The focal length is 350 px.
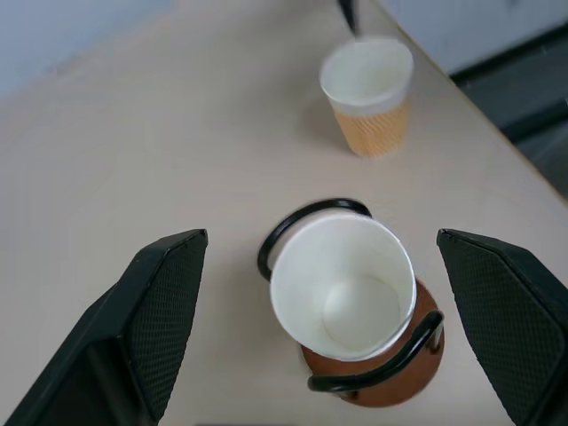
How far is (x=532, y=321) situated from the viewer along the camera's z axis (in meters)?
0.06

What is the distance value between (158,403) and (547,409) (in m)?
0.07

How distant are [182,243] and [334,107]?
0.23 m

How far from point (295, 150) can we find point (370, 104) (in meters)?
0.11

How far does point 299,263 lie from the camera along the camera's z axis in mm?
210

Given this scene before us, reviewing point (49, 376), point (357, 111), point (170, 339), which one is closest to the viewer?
point (49, 376)

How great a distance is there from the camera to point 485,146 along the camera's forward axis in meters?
0.31

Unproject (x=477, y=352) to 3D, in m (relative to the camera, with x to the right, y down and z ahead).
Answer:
(0.047, 0.034, 0.084)

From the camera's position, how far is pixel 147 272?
0.228ft

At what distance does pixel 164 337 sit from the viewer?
0.237ft

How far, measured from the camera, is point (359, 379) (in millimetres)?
152

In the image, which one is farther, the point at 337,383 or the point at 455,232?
the point at 337,383

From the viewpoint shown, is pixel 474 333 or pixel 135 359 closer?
pixel 135 359

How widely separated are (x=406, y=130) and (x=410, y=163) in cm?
3.6

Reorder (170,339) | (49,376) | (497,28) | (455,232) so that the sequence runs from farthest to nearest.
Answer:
(497,28) > (455,232) > (170,339) > (49,376)

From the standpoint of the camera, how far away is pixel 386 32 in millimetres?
395

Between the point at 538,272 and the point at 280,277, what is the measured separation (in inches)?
5.48

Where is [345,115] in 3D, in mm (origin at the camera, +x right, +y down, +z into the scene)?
(51, -82, 290)

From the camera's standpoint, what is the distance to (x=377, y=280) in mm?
246

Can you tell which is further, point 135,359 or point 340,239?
point 340,239

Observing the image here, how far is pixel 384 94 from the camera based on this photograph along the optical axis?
0.27 metres

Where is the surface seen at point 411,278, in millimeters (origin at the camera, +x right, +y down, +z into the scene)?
(63, 32, 174)

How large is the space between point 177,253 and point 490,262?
0.07 m
